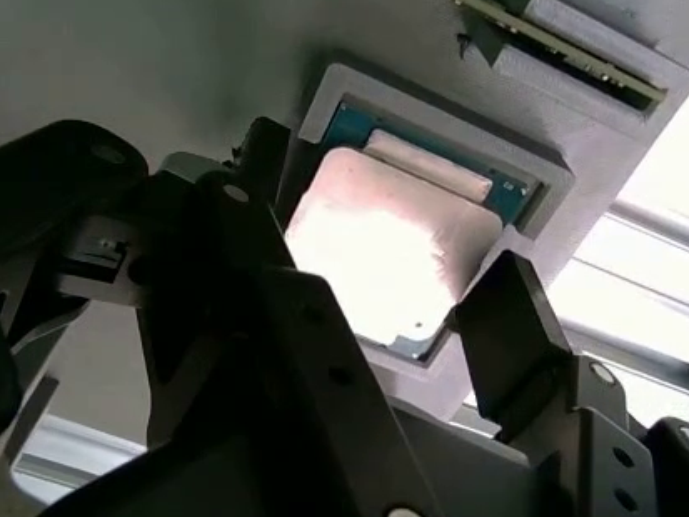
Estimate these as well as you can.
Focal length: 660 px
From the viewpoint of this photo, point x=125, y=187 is 10.5 cm away.
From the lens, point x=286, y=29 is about 13.9 cm away.
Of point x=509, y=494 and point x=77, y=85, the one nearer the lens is point x=509, y=494.
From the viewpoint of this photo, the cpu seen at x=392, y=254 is 14.8 cm away.
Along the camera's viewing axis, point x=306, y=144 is 14.7 cm out.
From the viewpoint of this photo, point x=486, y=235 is 14.5 cm away.
